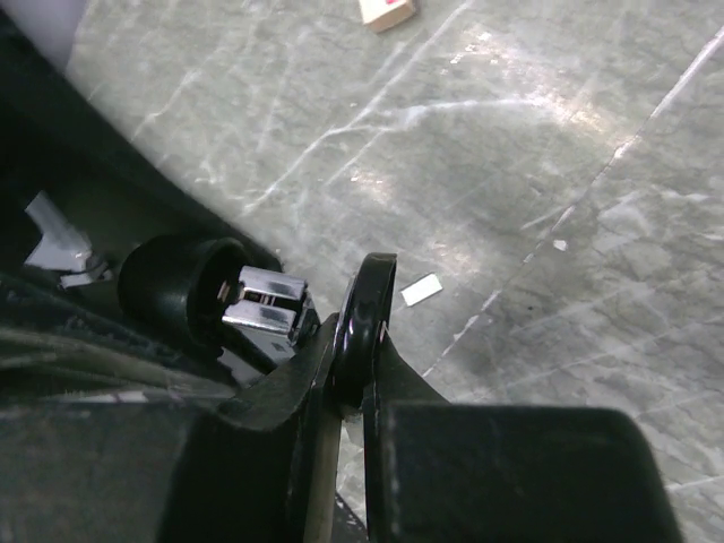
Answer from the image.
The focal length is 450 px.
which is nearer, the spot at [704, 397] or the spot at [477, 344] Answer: The spot at [704, 397]
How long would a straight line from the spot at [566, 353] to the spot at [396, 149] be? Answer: 16.3 cm
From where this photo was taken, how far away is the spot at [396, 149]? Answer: 29.3 cm
